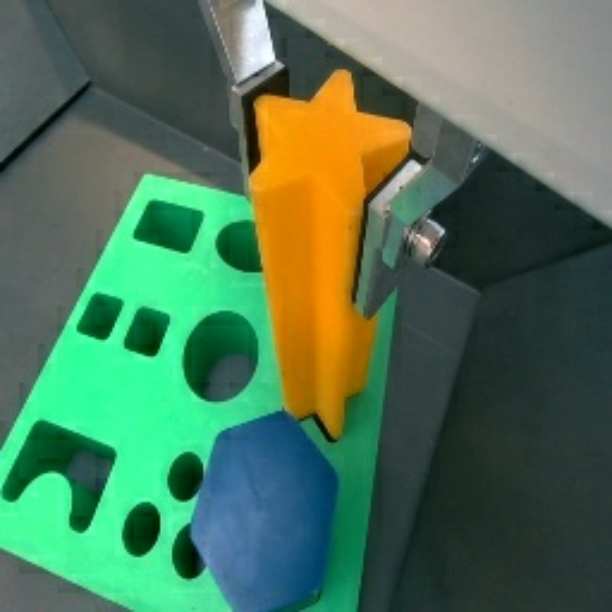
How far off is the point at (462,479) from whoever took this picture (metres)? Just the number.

0.244

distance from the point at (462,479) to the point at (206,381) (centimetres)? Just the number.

19.3

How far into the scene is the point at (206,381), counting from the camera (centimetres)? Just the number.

29.6

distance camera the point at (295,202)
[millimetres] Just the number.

123

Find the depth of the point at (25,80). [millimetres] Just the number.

428

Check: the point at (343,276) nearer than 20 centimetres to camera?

yes

